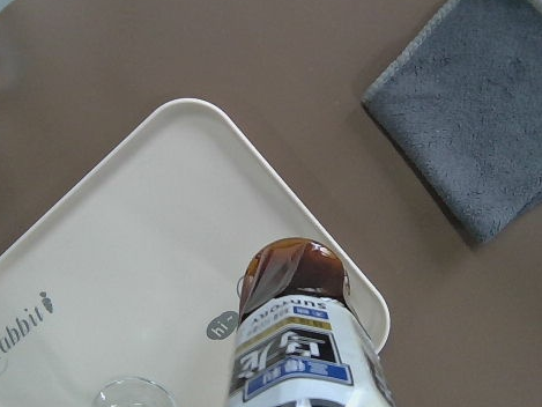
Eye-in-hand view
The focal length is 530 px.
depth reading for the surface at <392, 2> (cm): 33.4
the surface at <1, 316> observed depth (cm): 40.0
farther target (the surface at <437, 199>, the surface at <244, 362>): surface at <437, 199>
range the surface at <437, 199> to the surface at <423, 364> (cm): 11.9
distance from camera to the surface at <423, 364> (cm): 37.6
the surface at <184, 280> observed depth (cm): 38.0
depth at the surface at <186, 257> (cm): 37.6
